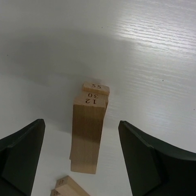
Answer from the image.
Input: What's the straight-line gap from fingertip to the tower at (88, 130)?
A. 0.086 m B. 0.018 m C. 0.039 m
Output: B
